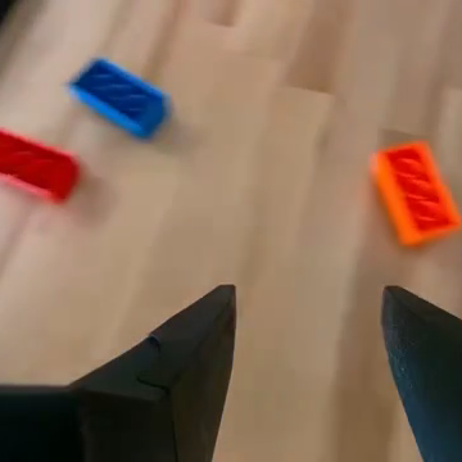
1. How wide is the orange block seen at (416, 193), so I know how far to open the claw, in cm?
Approx. 4.1 centimetres.
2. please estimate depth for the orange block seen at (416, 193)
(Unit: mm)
Approx. 271 millimetres.
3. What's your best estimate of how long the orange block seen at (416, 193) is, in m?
Approx. 0.067 metres.
